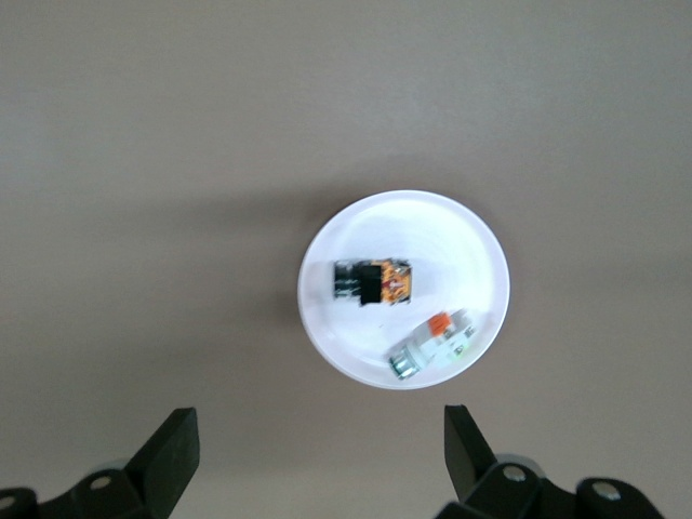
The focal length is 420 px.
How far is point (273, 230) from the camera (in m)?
0.38
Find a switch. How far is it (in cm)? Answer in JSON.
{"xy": [371, 282], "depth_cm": 35.7}
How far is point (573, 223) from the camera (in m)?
0.37
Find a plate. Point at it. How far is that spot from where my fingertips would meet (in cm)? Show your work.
Where the fingertips would meet: pixel (321, 413), depth: about 16.4 cm
Plate: pixel (475, 243), depth: about 36.9 cm
Ahead = object depth - fingertip depth = 36.9 - 16.4 = 20.5 cm
Right of the fingertips: about 12.3 cm
Down from the fingertips: about -7.5 cm
Straight-line distance = sqrt(ahead^2 + right^2 + down^2) = sqrt(20.5^2 + 12.3^2 + (-7.5)^2) = 25.1 cm
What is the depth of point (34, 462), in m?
0.45
